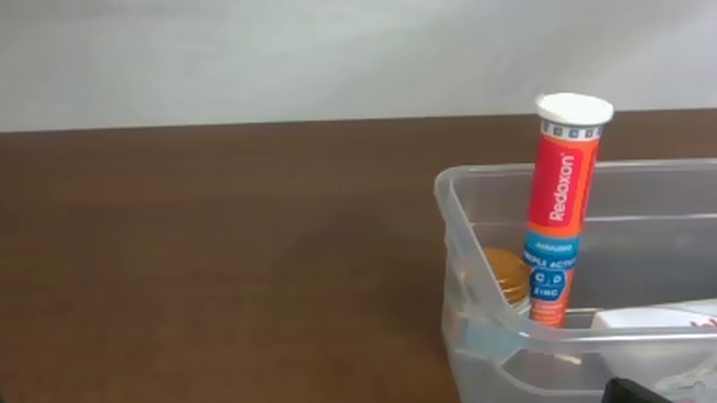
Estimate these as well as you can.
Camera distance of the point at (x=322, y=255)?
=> 42.5 cm
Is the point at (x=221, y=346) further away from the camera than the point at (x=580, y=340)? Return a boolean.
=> True
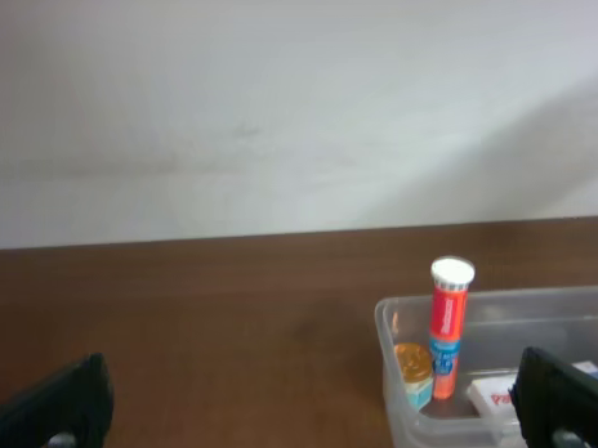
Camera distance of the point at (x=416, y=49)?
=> 56.6 cm
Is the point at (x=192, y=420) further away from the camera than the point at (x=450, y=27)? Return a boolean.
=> False
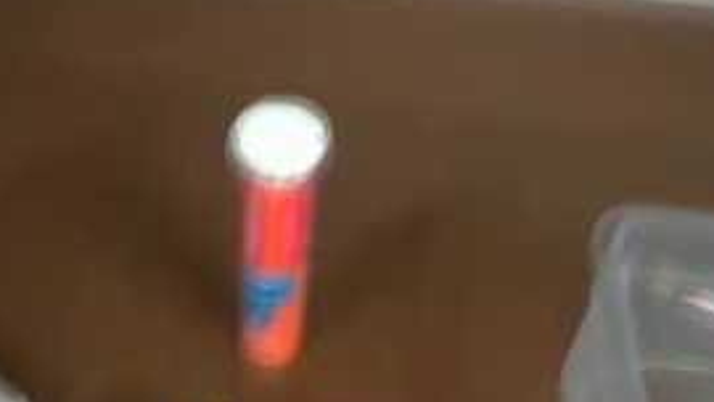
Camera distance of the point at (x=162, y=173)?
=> 47.9 cm
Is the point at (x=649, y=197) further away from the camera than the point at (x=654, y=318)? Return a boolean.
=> True
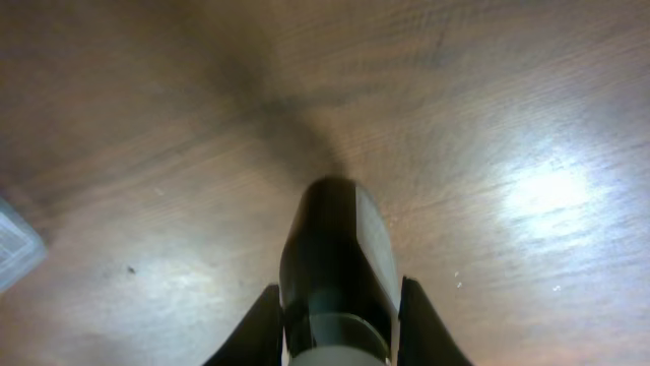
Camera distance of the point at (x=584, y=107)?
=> 15.4 cm
